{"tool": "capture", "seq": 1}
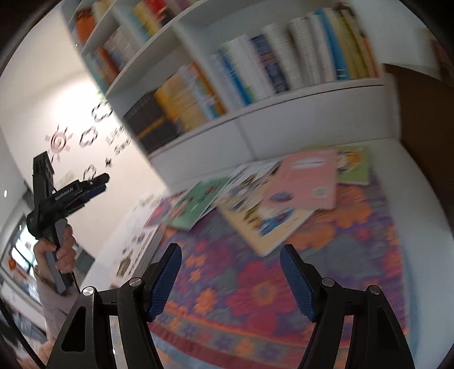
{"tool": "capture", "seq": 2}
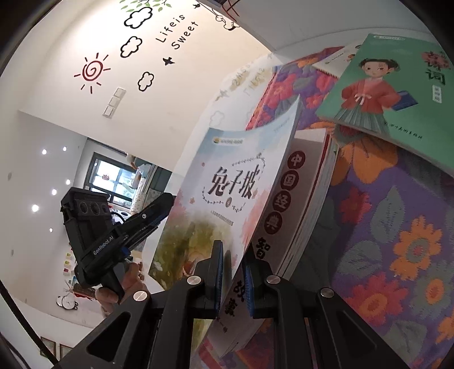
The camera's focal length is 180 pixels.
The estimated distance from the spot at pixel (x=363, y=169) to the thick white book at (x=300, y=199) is 0.060 m.
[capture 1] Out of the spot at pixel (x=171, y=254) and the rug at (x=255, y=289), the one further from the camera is the rug at (x=255, y=289).
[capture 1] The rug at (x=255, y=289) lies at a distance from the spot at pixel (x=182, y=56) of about 0.845 m.
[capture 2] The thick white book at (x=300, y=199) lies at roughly 0.116 m from the camera.
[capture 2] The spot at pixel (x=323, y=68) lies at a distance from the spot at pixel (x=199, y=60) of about 1.499 m.
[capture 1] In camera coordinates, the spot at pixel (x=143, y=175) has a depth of 1.895 m.
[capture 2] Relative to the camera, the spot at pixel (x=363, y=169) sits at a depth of 0.105 m.
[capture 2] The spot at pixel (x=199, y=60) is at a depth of 1.151 m.
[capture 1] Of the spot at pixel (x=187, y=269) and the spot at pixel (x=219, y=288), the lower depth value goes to the spot at pixel (x=219, y=288).
